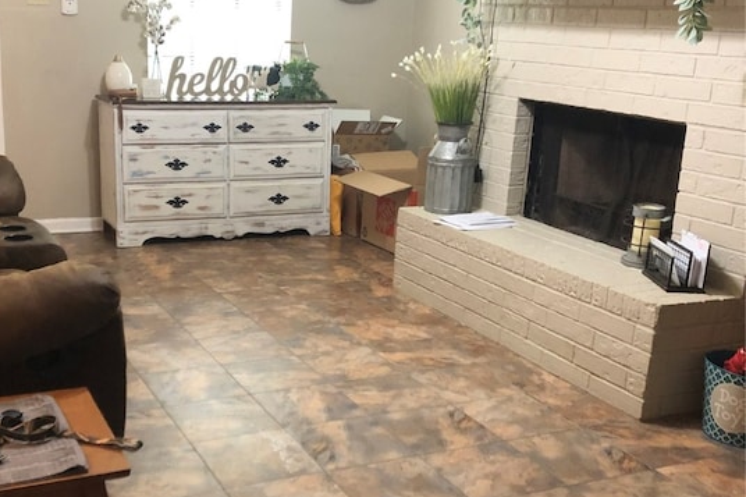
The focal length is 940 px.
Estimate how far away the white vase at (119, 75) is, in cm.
509.8
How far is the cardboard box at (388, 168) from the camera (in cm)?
559.0
